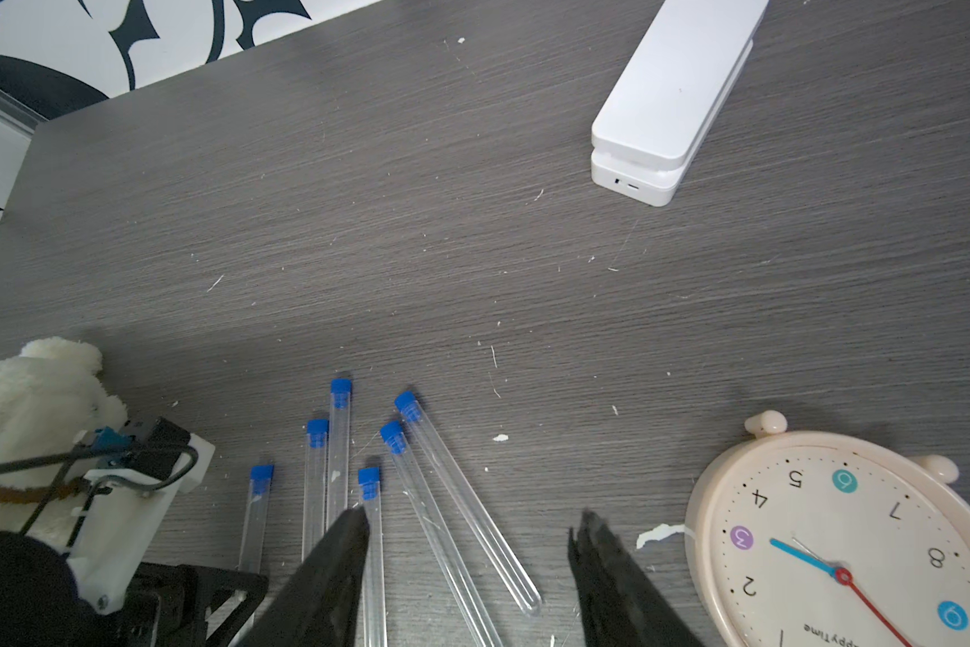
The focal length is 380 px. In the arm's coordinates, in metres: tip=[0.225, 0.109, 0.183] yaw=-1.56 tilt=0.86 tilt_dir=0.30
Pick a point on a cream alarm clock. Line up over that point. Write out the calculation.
Cream alarm clock: pixel (839, 550)
Where the gripper would land: (564, 487)
Error right in the image ≈ 0.135 m
Error up in the image ≈ -0.021 m
Image right, in the arm's axes = (cos(yaw), sin(yaw)) = (cos(-1.56), sin(-1.56)) = (0.011, -1.000)
Image up, in the arm's axes = (-sin(yaw), cos(yaw)) = (1.000, 0.011)
Move = error right * image right + error up * image up = 0.135 * (0.011, -1.000) + (-0.021) * (1.000, 0.011) = (-0.020, -0.135) m
Target = tip + move = (0.225, 0.109) + (-0.020, -0.135) = (0.205, -0.026) m
Length of the move = sqrt((-0.020)^2 + (-0.135)^2) = 0.136 m
Already lined up (within 0.02 m)? 0.136 >= 0.02, so no
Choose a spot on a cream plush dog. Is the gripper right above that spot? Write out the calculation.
Cream plush dog: pixel (34, 397)
Where the gripper would land: (564, 487)
Error right in the image ≈ -0.393 m
Error up in the image ≈ 0.053 m
Image right, in the arm's axes = (cos(yaw), sin(yaw)) = (cos(-1.56), sin(-1.56)) = (0.011, -1.000)
Image up, in the arm's axes = (-sin(yaw), cos(yaw)) = (1.000, 0.011)
Move = error right * image right + error up * image up = -0.393 * (0.011, -1.000) + 0.053 * (1.000, 0.011) = (0.049, 0.394) m
Target = tip + move = (0.225, 0.109) + (0.049, 0.394) = (0.274, 0.503) m
Length of the move = sqrt(0.049^2 + 0.394^2) = 0.397 m
Lined up (within 0.02 m)? 0.397 >= 0.02, so no
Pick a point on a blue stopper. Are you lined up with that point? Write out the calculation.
Blue stopper: pixel (394, 437)
Where the gripper would land: (564, 487)
Error right in the image ≈ -0.122 m
Error up in the image ≈ 0.029 m
Image right, in the arm's axes = (cos(yaw), sin(yaw)) = (cos(-1.56), sin(-1.56)) = (0.011, -1.000)
Image up, in the arm's axes = (-sin(yaw), cos(yaw)) = (1.000, 0.011)
Move = error right * image right + error up * image up = -0.122 * (0.011, -1.000) + 0.029 * (1.000, 0.011) = (0.028, 0.122) m
Target = tip + move = (0.225, 0.109) + (0.028, 0.122) = (0.253, 0.231) m
Length of the move = sqrt(0.028^2 + 0.122^2) = 0.125 m
Lined up (within 0.02 m)? 0.125 >= 0.02, so no
